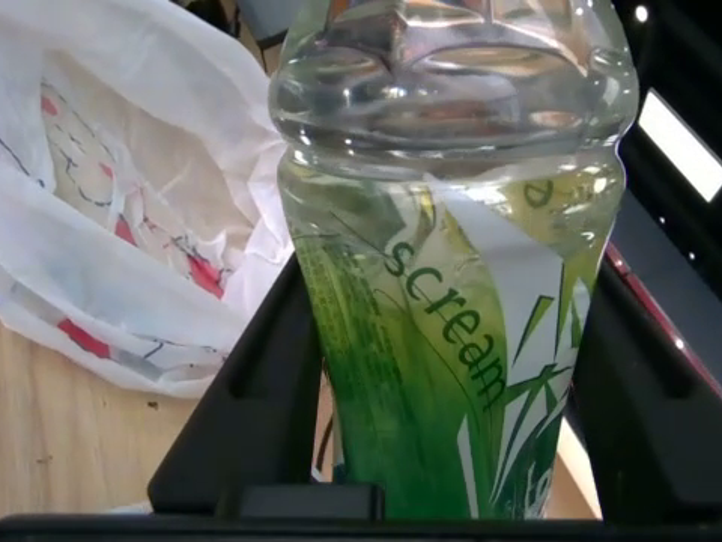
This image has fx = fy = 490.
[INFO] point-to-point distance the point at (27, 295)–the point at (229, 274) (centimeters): 19
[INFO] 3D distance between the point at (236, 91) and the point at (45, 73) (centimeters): 13
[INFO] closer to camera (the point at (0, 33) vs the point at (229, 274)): point at (0, 33)
